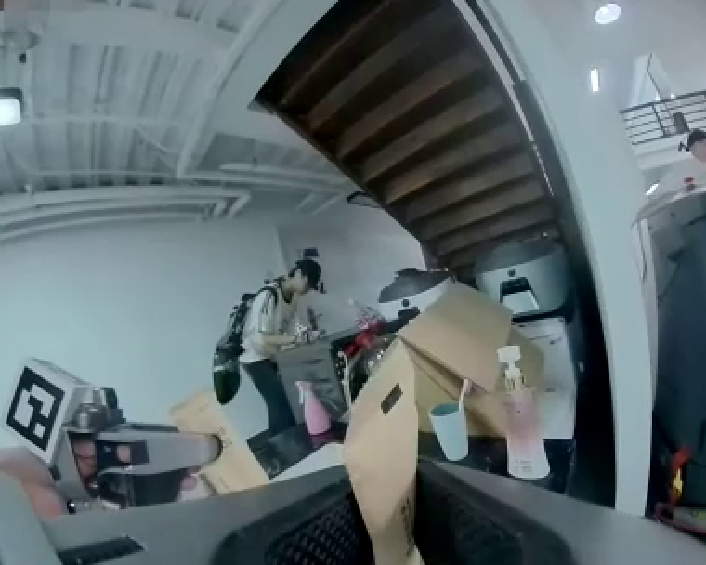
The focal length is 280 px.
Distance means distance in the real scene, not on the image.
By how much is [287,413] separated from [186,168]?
6.403ft

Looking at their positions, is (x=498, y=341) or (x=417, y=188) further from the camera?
(x=417, y=188)

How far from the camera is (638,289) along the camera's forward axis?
46.7cm

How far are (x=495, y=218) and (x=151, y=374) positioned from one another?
328.0 centimetres

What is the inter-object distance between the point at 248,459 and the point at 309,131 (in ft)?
7.024

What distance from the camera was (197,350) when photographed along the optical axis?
92.71 inches

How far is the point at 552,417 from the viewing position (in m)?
0.696

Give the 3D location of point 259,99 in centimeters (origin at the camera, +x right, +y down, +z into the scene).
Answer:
(-65.8, -123.1, 175.9)

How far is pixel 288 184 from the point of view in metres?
2.735

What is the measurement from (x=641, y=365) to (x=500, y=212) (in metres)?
2.011

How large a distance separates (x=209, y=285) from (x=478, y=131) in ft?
8.504

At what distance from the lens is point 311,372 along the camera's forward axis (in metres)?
1.272

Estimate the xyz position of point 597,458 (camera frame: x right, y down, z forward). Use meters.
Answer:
(1.106, 0.797, 0.831)

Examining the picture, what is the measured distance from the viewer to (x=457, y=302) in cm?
89.7

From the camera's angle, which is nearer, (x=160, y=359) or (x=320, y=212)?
(x=160, y=359)

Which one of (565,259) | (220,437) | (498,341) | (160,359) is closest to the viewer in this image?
(220,437)

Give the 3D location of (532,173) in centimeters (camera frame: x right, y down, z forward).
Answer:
(129.3, -85.4, 178.1)

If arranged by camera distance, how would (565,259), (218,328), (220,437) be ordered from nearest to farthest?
(220,437), (565,259), (218,328)

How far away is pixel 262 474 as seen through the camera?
0.224 metres

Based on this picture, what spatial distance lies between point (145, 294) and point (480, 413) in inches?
104.31

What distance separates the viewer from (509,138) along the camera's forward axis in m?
1.642

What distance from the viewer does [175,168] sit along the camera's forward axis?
2.111 meters

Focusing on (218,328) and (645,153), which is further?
(645,153)
